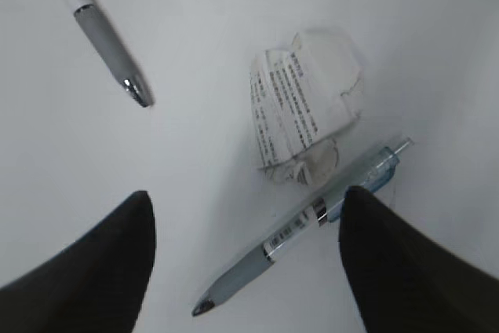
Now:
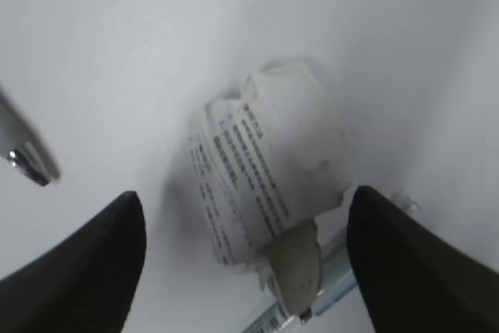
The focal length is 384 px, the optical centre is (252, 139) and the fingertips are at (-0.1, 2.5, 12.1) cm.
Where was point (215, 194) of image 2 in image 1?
[267, 114]
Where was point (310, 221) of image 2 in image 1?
[331, 138]
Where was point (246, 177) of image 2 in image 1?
[289, 105]
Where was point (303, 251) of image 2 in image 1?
[326, 153]
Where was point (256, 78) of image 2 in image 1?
[301, 34]
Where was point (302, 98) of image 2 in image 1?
[331, 51]
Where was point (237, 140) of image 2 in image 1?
[284, 78]
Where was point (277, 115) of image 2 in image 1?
[314, 60]
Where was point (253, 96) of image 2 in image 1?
[298, 47]
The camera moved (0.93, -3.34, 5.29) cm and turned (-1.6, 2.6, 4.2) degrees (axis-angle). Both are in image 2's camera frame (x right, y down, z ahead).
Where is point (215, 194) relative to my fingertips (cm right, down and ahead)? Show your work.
In image 1: (267, 114)
Lens distortion: small
With the camera's turn undone = (267, 114) rotated by (1.6, -2.6, -4.2) degrees = (247, 103)
Parallax in y = 103 − 194 = -91 px
Pixels from centre = 103 − 139 = -36 px
Depth = (focal length × move down − pixels from centre × move ahead) ÷ parallax = (384 × (-3.34) − (-36) × 5.29) ÷ (-91) = (-1282.56 − (-190.44)) ÷ (-91) = -1092.12 ÷ (-91) = 12.0 cm
Right of the camera = (x − centre x) × depth ÷ focal length = (215 − 252) × 12.0 ÷ 384 = -1.2 cm
Down from the camera = (y − centre y) × depth ÷ focal length = (194 − 139) × 12.0 ÷ 384 = 1.7 cm
Offset = (right, down, depth) − fingertips = (-1.2, 1.7, 12.0) − (-0.1, 2.5, 12.1) = (-1.1, -0.8, -0.1) cm
If I closed now, would that point be between the fingertips? yes
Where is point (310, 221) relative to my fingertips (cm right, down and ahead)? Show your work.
In image 1: (331, 138)
Lens distortion: small
With the camera's turn undone = (331, 138) rotated by (1.6, -2.6, -4.2) degrees = (312, 122)
Parallax in y = 122 − 221 = -99 px
Pixels from centre = 122 − 139 = -17 px
Depth = (focal length × move down − pixels from centre × move ahead) ÷ parallax = (384 × (-3.34) − (-17) × 5.29) ÷ (-99) = (-1282.56 − (-89.93)) ÷ (-99) = -1192.63 ÷ (-99) = 12.0 cm
Right of the camera = (x − centre x) × depth ÷ focal length = (310 − 252) × 12.0 ÷ 384 = 1.8 cm
Down from the camera = (y − centre y) × depth ÷ focal length = (221 − 139) × 12.0 ÷ 384 = 2.6 cm
Offset = (right, down, depth) − fingertips = (1.8, 2.6, 12.0) − (-0.1, 2.5, 12.1) = (1.9, 0.1, -0.1) cm
If I closed now, would that point be between the fingertips? yes
